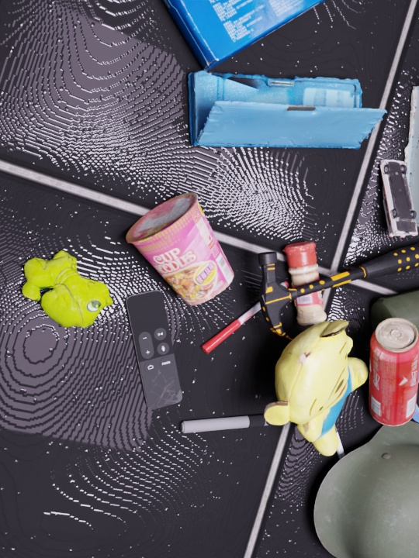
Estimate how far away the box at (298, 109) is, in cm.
87.7
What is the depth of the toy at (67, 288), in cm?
81.7
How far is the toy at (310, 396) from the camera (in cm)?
89.7
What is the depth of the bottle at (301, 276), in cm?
94.3
